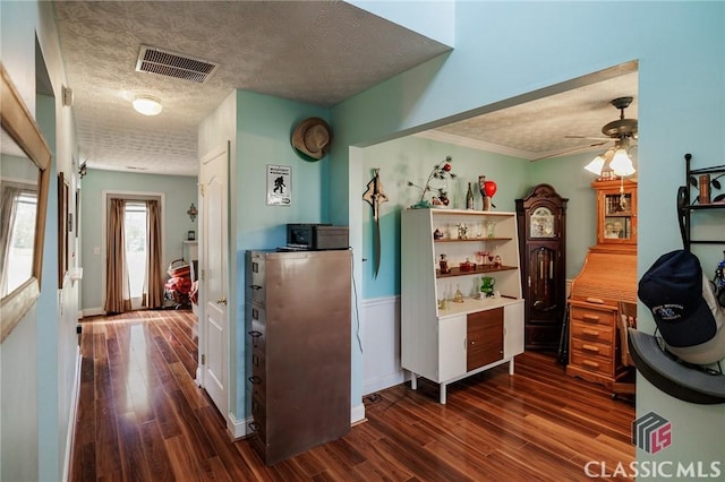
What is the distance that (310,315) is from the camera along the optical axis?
248 centimetres

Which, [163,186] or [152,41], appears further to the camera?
[163,186]

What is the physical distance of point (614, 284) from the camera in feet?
11.7

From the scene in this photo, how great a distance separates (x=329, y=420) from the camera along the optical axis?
2.56 m

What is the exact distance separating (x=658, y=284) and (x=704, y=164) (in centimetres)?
40

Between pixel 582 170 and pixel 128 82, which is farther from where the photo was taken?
pixel 582 170

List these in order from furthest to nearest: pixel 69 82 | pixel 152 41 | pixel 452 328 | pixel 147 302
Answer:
pixel 147 302
pixel 452 328
pixel 69 82
pixel 152 41

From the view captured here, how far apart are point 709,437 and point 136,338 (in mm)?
5607

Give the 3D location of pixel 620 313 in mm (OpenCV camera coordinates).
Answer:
(2280, 646, 3256)

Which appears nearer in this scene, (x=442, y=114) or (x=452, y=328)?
(x=442, y=114)

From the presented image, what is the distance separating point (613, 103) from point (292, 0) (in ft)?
8.39

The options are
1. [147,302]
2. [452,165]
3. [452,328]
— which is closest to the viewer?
[452,328]

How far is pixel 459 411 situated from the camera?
9.84ft

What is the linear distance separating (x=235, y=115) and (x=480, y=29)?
167cm

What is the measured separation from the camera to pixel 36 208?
101cm

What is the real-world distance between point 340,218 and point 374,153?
0.84m

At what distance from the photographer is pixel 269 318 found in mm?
2305

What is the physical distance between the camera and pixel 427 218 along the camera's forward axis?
3217mm

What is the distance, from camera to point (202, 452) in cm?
244

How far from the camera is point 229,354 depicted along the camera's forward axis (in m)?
2.69

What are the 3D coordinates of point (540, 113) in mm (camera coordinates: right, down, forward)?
(1525, -1090, 3146)

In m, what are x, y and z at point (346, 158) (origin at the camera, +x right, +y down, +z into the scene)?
(-0.12, -0.62, 2.80)

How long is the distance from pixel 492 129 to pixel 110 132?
12.6 ft
